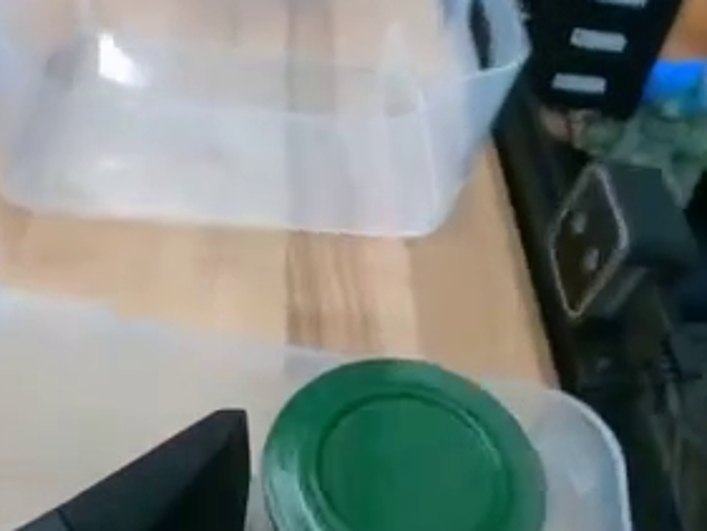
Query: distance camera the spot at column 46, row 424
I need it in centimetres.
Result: 24.3 cm.
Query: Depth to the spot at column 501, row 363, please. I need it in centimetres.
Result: 29.1 cm.
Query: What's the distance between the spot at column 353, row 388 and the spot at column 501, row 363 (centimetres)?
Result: 16.7 cm.
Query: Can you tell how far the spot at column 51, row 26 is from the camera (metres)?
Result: 0.385 m.
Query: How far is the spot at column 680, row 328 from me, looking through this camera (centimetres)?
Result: 24.9 cm.
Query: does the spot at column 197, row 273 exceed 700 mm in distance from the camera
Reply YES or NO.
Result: NO.
